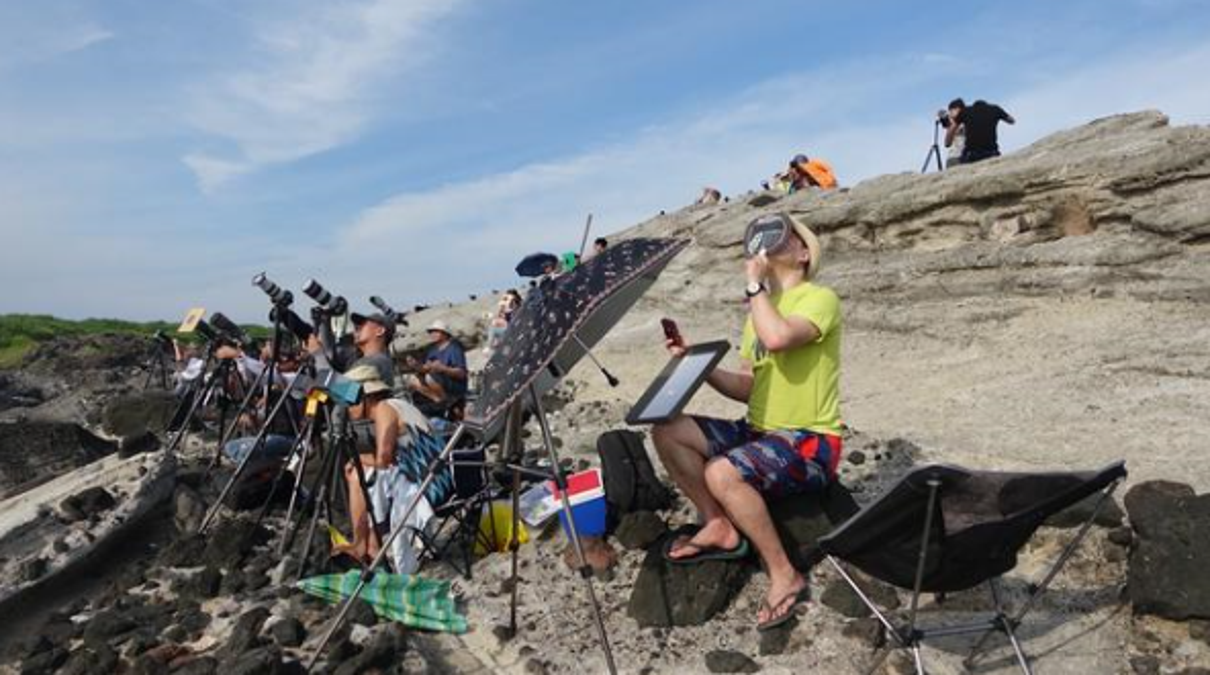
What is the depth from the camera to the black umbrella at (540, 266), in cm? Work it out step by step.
Opposite edges: (515, 270), (558, 257)
True size across the line of sight ≈ 26.3 cm
Apparent size = sqrt((558 - 515)^2 + (270 - 257)^2) = 45 px
Focal length ≈ 850 px
Distance from the camera = focal length * true size / apparent size = 850 * 26.3 / 45 = 496.8 cm
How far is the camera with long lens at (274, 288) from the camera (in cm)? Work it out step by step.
Opposite edges: (253, 276), (291, 304)
True size across the line of sight ≈ 37.8 cm
Apparent size = sqrt((291 - 253)^2 + (304 - 276)^2) = 47 px
Distance from the camera = focal length * true size / apparent size = 850 * 37.8 / 47 = 683.6 cm
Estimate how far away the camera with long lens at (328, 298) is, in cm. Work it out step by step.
Opposite edges: (304, 285), (347, 310)
True size across the line of sight ≈ 37.3 cm
Apparent size = sqrt((347 - 304)^2 + (310 - 285)^2) = 50 px
Distance from the camera = focal length * true size / apparent size = 850 * 37.3 / 50 = 634.1 cm
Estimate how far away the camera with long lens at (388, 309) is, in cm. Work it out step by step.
Opposite edges: (369, 298), (407, 324)
True size across the line of sight ≈ 43.9 cm
Apparent size = sqrt((407 - 369)^2 + (324 - 298)^2) = 46 px
Distance from the camera = focal length * true size / apparent size = 850 * 43.9 / 46 = 811.2 cm
